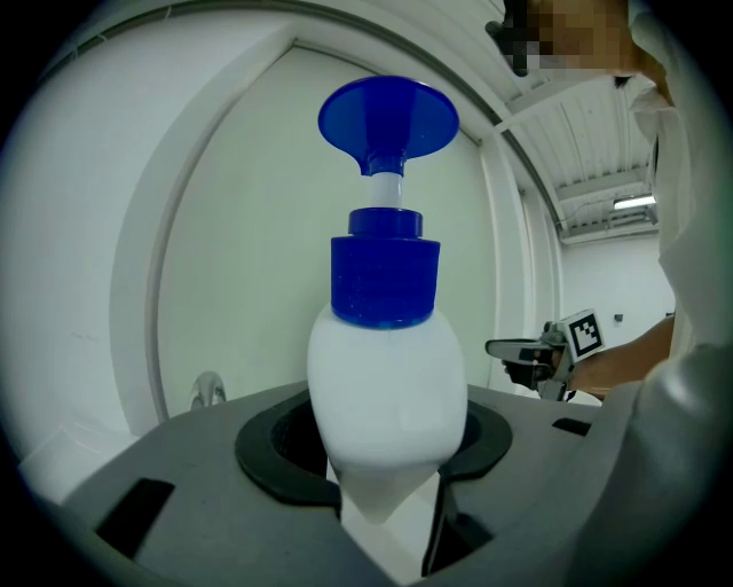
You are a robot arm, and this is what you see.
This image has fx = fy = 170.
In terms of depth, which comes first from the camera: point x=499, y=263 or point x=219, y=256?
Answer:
Point x=219, y=256
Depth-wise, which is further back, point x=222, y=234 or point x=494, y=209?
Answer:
Point x=494, y=209
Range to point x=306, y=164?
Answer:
43.4 centimeters
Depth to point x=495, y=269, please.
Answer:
92.2 centimeters
